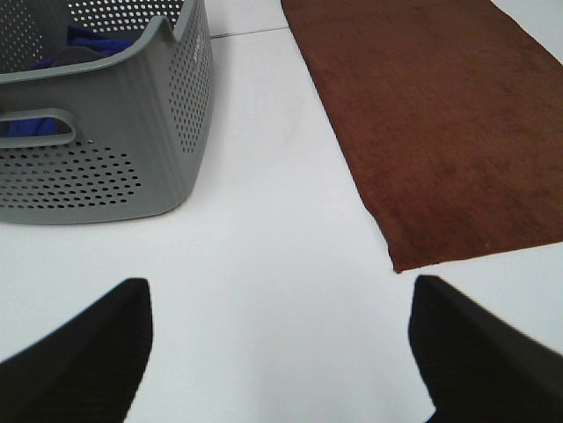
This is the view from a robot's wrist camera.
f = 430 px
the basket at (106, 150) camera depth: 0.380m.
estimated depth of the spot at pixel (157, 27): 0.353m.
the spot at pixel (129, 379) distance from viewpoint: 0.105m.
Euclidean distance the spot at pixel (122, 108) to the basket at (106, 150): 0.049m.
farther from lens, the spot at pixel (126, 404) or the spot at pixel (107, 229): The spot at pixel (107, 229).
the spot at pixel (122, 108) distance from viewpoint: 0.351m.
